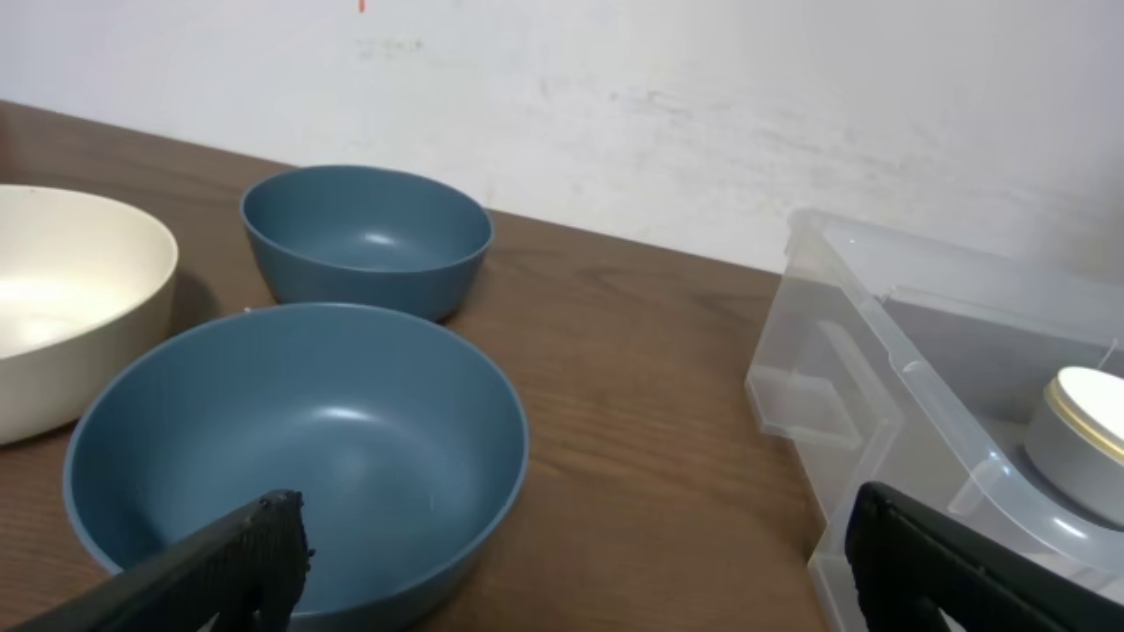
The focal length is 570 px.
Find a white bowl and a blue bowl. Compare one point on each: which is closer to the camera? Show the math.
White bowl: at (88, 251), depth ≈ 34.4 cm
Blue bowl: at (369, 236), depth ≈ 47.5 cm
Compare the depths: 34.4 < 47.5
Closer: white bowl
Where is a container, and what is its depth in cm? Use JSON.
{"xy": [907, 369], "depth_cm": 24.3}
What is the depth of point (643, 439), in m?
0.36
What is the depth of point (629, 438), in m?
0.35
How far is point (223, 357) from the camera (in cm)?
28.1
